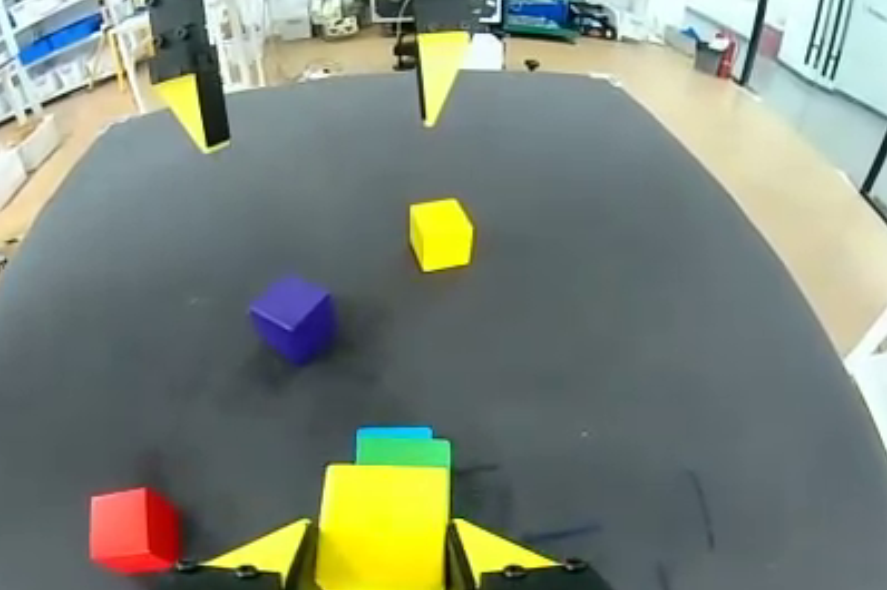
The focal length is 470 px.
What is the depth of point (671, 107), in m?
2.236
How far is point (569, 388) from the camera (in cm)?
23.1
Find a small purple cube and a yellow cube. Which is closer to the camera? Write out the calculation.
Small purple cube: at (290, 315), depth ~ 22.8 cm
Yellow cube: at (440, 228), depth ~ 26.6 cm
Compare the depths: 22.8 < 26.6
Closer to the camera: small purple cube
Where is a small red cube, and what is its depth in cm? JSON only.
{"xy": [132, 522], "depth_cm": 16.4}
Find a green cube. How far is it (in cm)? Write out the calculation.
Pixel: (375, 450)
Edge pixels: (357, 453), (449, 453)
Apparent size = 449 - 357 = 92 px
True size ~ 3.0 cm
Distance = focal length * true size / apparent size = 470 * 3.0 / 92 = 15.3 cm
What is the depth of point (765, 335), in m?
0.246
